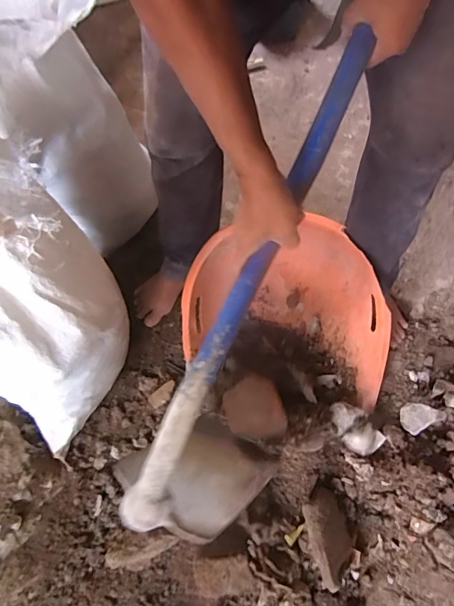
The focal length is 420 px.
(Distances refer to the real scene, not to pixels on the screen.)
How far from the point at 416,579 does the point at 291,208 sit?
25.90 inches

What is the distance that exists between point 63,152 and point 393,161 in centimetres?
58.9

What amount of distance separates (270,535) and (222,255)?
544 millimetres

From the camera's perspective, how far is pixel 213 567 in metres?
0.702

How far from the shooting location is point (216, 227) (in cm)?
91.8

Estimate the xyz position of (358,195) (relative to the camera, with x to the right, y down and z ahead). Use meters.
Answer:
(0.247, -0.201, 0.764)

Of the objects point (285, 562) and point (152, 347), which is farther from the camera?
point (152, 347)

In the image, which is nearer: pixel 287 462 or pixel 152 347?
pixel 287 462

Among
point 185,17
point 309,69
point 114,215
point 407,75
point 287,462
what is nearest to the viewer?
point 185,17

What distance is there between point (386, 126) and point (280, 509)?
0.661m

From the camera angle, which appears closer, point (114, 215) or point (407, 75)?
point (407, 75)

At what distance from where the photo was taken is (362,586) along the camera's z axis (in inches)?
27.82

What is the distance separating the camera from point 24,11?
777mm

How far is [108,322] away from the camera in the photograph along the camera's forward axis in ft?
2.534

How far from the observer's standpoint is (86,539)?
0.804 metres

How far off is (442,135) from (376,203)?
193 millimetres

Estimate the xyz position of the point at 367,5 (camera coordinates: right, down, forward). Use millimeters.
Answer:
(162, -341, 461)

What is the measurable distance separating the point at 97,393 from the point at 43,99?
1.760 feet

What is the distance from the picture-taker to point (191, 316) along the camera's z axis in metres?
0.929

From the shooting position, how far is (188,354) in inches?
36.17

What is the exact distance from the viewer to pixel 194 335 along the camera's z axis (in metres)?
0.933

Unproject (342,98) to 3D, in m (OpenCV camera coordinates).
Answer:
(0.139, -0.246, 0.489)

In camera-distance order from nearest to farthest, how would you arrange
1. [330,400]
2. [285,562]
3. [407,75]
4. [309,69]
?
1. [407,75]
2. [285,562]
3. [330,400]
4. [309,69]
